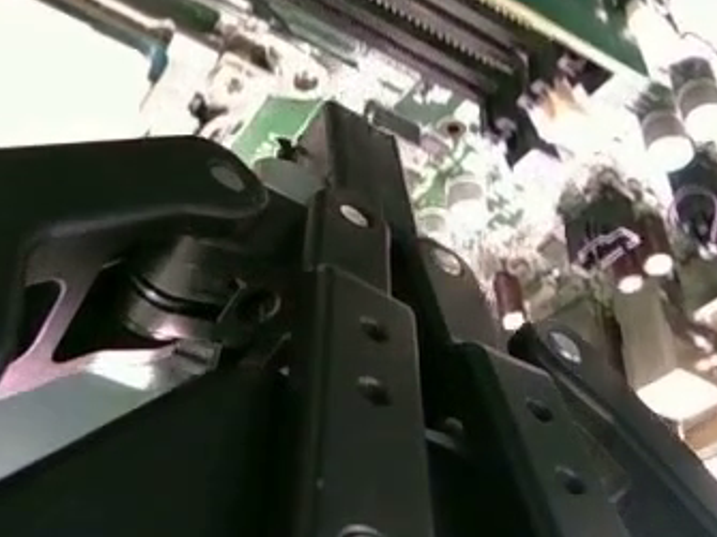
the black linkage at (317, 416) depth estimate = 7.6 cm.
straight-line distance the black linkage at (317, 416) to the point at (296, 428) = 0.2 cm.
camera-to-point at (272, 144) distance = 17.7 cm.
